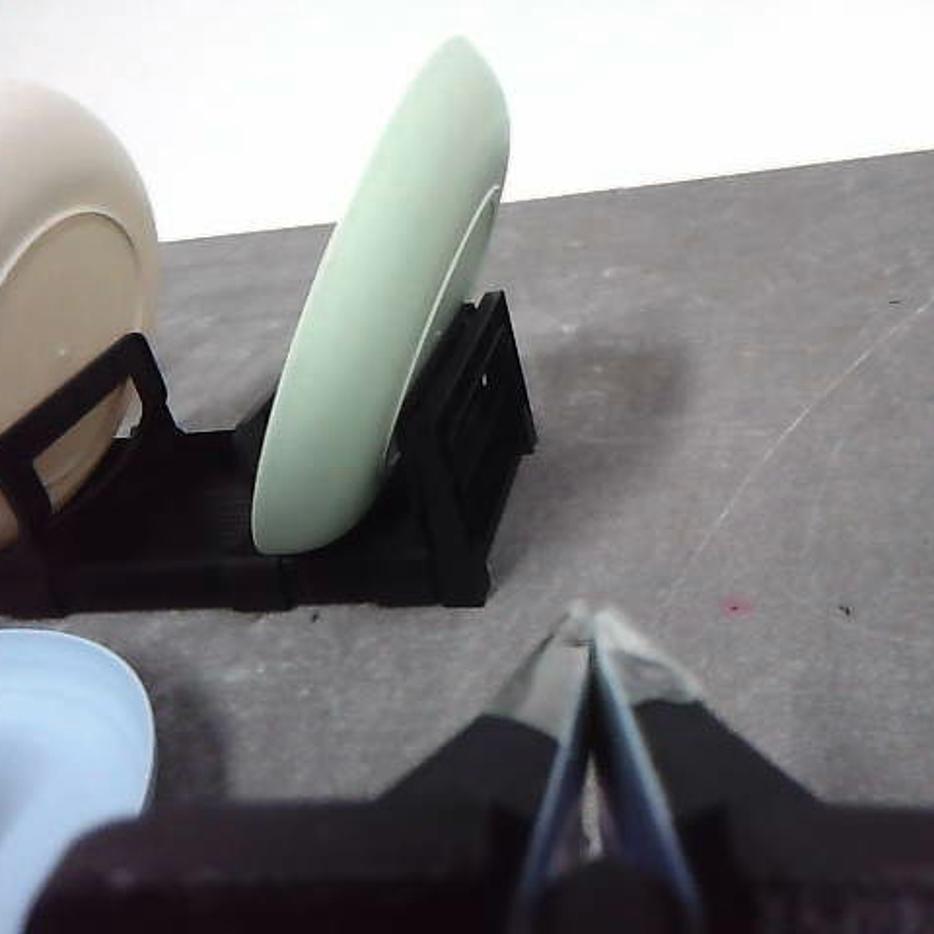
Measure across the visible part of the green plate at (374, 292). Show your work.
Real size ≈ 17.6 cm
Edge pixels: (263, 553), (493, 74)
Apparent size = √((493 - 263)² + (553 - 74)²) = 531 px
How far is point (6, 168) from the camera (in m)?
0.297
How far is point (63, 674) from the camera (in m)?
0.308
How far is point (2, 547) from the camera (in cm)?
35.7
